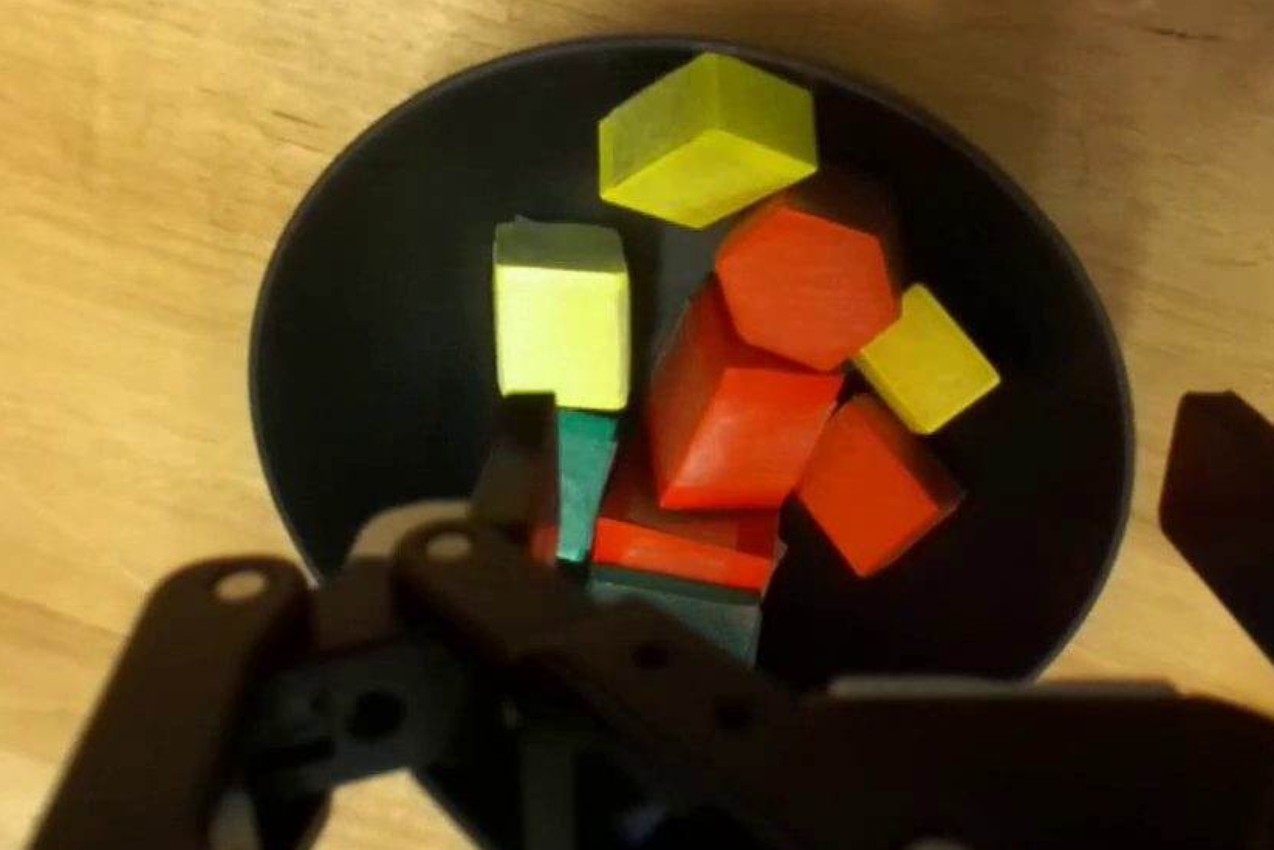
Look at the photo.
The breadth of the large yellow block at pixel <559, 260> is about 0.029m.
Taking its longest dimension, the large yellow block at pixel <559, 260> measures about 0.041m.
The width of the deep yellow block at pixel <709, 141> is 0.032m.
